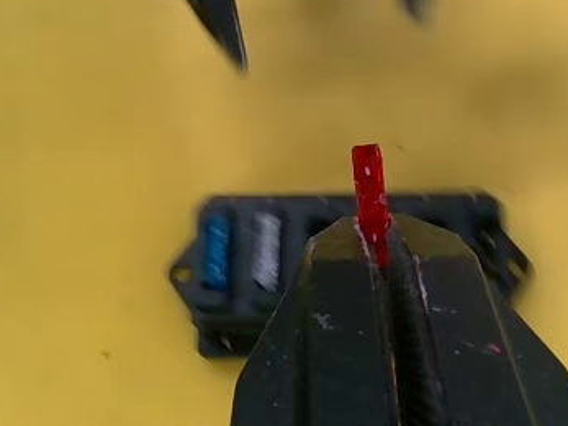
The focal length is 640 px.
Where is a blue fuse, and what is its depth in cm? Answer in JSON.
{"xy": [216, 225], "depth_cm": 18.7}
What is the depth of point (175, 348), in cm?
20.0
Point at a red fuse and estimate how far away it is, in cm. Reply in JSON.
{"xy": [374, 217], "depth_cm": 9.1}
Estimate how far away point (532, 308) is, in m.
0.204
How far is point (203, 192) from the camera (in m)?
0.217
